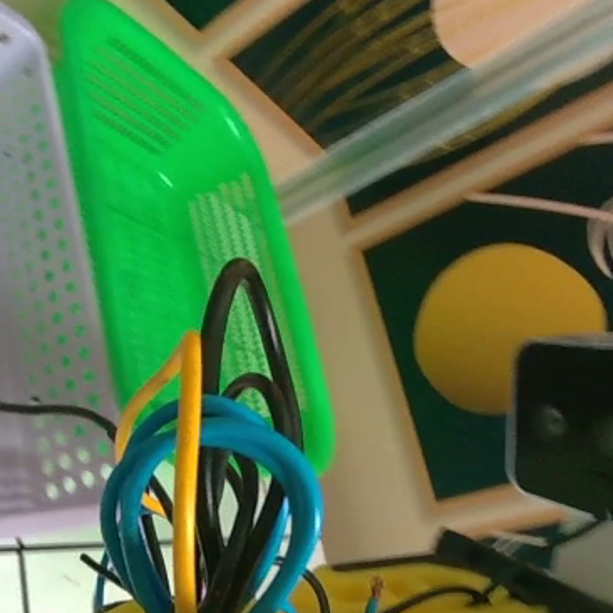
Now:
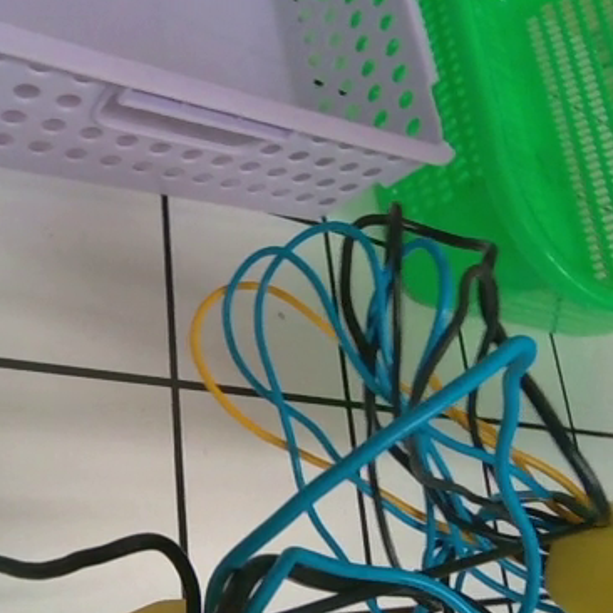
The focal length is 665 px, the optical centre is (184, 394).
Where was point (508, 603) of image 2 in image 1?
out of view
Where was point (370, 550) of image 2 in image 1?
out of view
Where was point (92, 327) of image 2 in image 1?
out of view
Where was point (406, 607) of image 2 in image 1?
out of view
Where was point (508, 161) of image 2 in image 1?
[132, 372]
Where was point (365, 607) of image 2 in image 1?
out of view
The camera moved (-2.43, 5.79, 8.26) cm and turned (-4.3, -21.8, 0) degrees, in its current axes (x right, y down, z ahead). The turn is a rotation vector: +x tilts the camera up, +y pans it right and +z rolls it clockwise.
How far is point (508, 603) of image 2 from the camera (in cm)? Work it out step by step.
Same point in image 1: out of view, so can't triangulate
Estimated depth ≈ 35.1 cm
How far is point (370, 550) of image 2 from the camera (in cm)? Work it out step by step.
Same point in image 1: out of view, so can't triangulate
Estimated depth ≈ 31.2 cm
